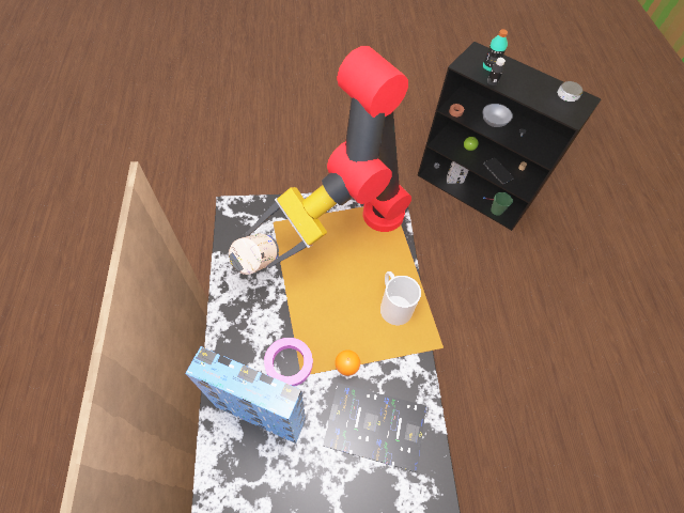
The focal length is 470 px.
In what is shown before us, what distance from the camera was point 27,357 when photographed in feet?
6.516

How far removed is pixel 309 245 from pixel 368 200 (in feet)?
0.519

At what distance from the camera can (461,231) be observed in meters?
2.411

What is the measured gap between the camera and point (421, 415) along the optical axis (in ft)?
3.523

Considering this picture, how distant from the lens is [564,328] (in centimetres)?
217.2

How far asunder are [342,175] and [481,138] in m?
1.704

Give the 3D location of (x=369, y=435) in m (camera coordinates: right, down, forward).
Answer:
(0.061, 0.400, 1.046)

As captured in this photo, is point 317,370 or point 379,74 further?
point 317,370

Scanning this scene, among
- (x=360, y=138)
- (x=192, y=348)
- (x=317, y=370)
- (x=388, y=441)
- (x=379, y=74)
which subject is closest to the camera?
(x=379, y=74)

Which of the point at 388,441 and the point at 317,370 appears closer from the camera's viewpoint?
the point at 388,441

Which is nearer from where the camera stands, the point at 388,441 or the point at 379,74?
the point at 379,74

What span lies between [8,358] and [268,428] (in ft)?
5.409

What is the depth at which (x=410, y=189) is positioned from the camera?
2531mm

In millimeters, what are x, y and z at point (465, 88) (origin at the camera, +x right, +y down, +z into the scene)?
(585, -800, 2248)

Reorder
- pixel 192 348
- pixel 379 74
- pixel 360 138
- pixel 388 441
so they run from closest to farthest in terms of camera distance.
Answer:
1. pixel 379 74
2. pixel 360 138
3. pixel 388 441
4. pixel 192 348

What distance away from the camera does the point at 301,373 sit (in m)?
1.091

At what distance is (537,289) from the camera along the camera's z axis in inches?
89.21

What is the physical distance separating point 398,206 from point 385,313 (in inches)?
11.33

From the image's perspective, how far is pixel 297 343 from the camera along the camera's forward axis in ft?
3.695

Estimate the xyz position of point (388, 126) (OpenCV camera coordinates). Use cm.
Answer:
(9.3, -26.2, 94.5)

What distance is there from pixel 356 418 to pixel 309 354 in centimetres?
18.1

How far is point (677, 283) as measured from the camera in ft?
7.589

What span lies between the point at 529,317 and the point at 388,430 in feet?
4.492
